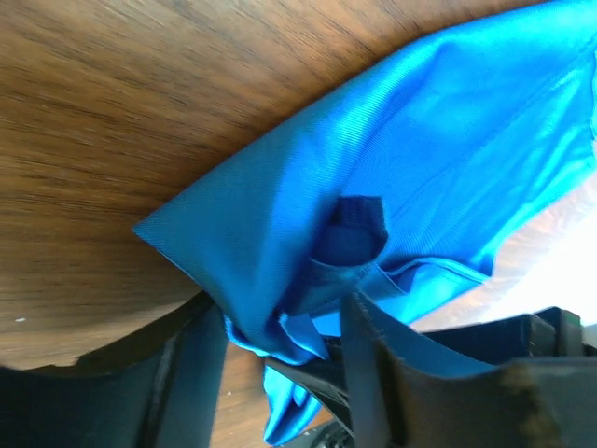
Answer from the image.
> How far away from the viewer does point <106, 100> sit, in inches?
3.2 inches.
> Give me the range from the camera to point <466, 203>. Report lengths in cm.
23.1 centimetres.
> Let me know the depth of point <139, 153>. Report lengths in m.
0.093 metres.
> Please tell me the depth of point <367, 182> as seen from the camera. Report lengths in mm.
154 millimetres.
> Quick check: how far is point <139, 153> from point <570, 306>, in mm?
760 millimetres.
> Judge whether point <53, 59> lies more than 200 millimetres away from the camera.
No.
